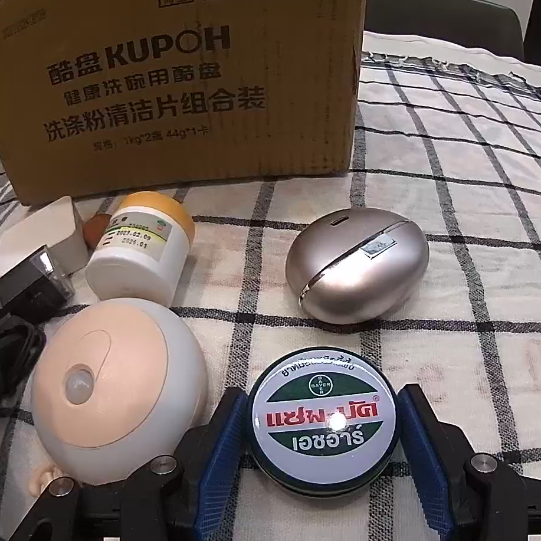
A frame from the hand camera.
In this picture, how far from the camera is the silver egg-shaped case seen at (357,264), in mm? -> The silver egg-shaped case seen at (357,264) sits 129 mm from the camera.
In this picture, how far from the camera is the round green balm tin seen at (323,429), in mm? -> The round green balm tin seen at (323,429) sits 100 mm from the camera.
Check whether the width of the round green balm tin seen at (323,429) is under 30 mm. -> no
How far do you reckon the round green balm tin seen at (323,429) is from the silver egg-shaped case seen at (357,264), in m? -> Measured in 3D, the distance from the round green balm tin seen at (323,429) to the silver egg-shaped case seen at (357,264) is 0.059 m.
